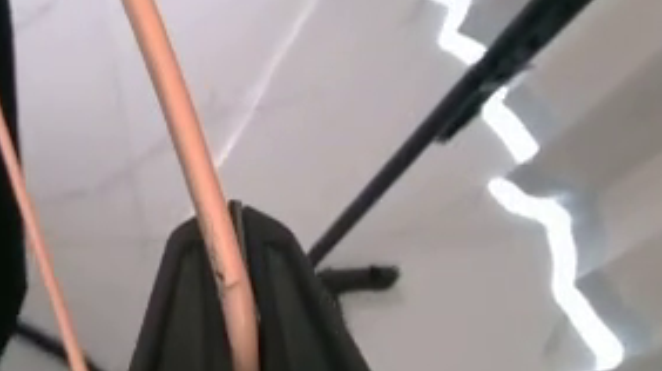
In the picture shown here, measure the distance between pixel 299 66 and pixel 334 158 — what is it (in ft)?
0.691

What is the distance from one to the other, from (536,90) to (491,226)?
10.41 inches

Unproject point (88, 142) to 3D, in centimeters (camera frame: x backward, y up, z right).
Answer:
(-126.7, 7.9, -41.6)

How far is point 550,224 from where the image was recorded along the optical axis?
155.3 cm

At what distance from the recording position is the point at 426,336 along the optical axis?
4.490ft

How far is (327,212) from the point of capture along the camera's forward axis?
55.26 inches

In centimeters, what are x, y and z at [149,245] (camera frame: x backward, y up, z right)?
(-121.8, -9.7, -29.7)

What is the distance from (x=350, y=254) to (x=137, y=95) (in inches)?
18.93

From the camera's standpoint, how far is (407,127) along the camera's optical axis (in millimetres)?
1569

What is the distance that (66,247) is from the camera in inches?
45.54

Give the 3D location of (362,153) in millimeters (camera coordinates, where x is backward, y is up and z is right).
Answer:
(-1499, 59, 54)

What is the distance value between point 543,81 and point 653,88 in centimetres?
21.9

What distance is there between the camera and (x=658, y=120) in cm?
135.8

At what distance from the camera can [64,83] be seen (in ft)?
4.268

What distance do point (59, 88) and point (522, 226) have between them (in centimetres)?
91.1

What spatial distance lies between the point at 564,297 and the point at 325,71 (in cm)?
61.7

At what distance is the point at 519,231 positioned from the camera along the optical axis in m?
1.551

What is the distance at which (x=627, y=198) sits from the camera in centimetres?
141.3
